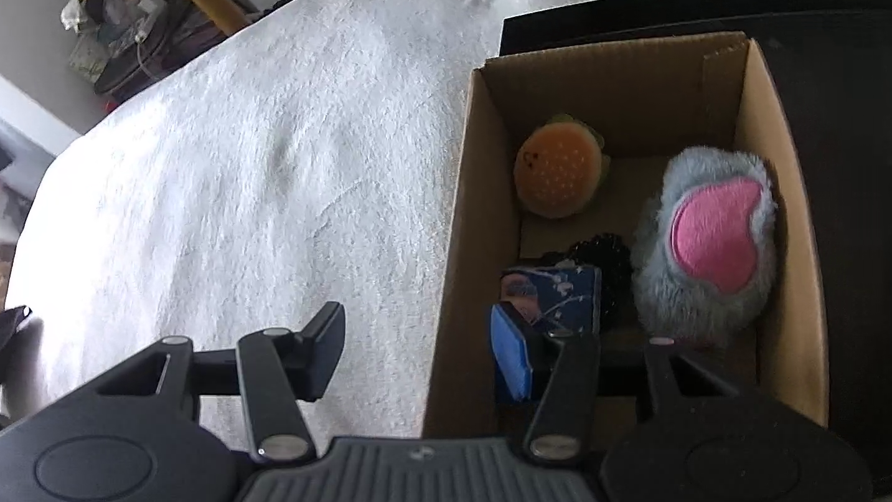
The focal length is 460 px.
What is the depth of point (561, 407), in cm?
7.0
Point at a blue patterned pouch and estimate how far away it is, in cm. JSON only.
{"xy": [556, 291], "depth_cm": 20.7}
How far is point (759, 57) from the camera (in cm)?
15.8
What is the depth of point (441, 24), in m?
0.441
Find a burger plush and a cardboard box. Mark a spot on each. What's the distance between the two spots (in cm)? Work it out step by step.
Burger plush: pixel (559, 175), depth ≈ 23.9 cm
Cardboard box: pixel (792, 185), depth ≈ 13.6 cm
Offset in the image plane ≈ 7.0 cm
Depth offset = 23.9 − 13.6 = 10.3 cm
Straight-line distance = √(offset in the image plane² + depth offset²) = √(7.0² + 10.3²) = 12.5 cm
